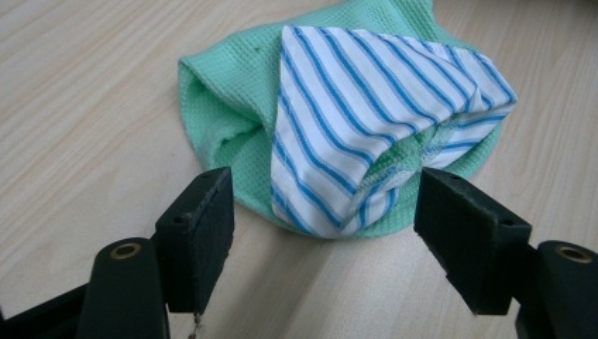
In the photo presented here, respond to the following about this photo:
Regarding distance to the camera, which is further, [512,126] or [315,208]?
[512,126]

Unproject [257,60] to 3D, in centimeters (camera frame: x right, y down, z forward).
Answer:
(-2.2, -5.7, 15.8)

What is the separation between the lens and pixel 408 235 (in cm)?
15.8

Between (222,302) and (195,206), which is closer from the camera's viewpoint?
(195,206)

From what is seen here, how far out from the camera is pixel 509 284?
0.07 meters

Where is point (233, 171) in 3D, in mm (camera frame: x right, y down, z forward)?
(-32, 1, 148)

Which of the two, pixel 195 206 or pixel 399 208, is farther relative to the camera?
pixel 399 208

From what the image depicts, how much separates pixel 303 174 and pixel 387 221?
53mm

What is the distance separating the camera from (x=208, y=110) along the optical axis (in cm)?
15.8

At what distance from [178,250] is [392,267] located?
0.12m

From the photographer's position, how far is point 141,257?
0.06 metres

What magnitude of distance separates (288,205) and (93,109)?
0.12 m

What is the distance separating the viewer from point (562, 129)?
0.643ft

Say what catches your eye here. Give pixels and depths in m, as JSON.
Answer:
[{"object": "green waffle-weave cloth", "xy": [226, 106], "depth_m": 0.154}]

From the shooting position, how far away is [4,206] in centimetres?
13.6

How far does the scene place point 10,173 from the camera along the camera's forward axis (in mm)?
141

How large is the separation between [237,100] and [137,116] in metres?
0.06

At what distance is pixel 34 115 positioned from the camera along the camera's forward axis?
152 millimetres
